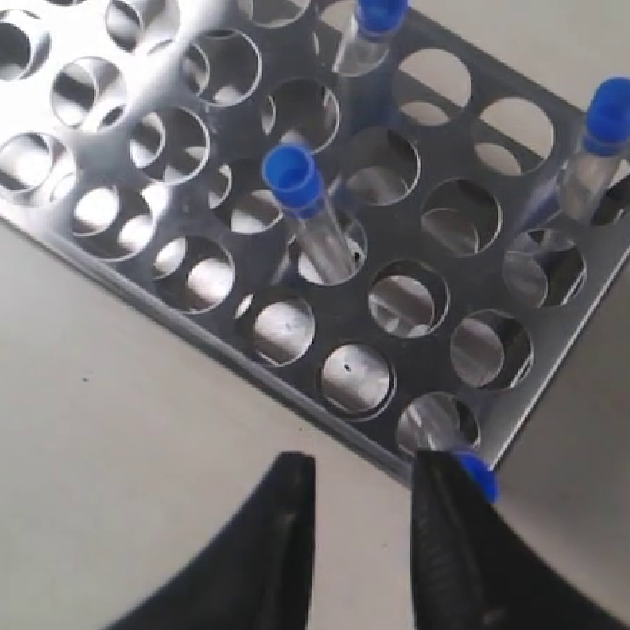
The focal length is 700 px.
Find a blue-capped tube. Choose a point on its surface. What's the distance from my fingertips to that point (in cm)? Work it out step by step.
Where the fingertips would meet: at (366, 501), depth ≈ 12.0 cm
Blue-capped tube: at (292, 178), depth ≈ 15.5 cm
Forward = object depth - fingertip depth = 15.5 - 12.0 = 3.5 cm
Right of the fingertips ≈ -1.6 cm
Down from the fingertips ≈ -6.2 cm
Distance = sqrt(forward^2 + right^2 + down^2) = sqrt(3.5^2 + (-1.6)^2 + (-6.2)^2) = 7.3 cm
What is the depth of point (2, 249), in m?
0.275
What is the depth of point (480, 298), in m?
0.185
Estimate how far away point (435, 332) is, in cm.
18.4
